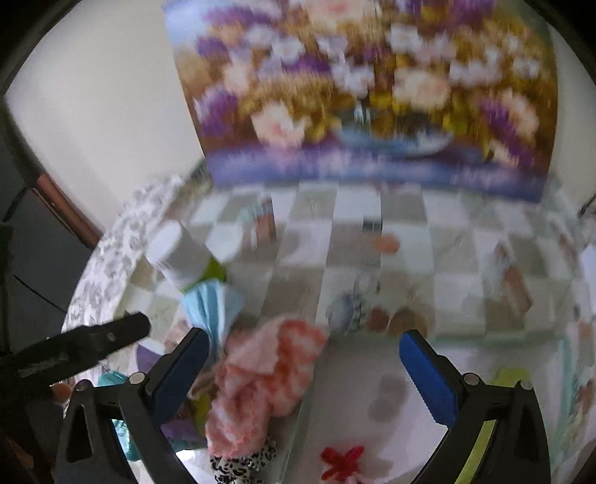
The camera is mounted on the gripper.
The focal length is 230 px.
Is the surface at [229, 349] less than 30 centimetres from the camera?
Yes.
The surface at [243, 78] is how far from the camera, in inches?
9.3 inches.
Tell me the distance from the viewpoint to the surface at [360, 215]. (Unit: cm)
28.3 centimetres.
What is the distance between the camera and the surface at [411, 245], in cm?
24.2 centimetres.
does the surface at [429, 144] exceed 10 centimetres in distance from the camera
Yes.
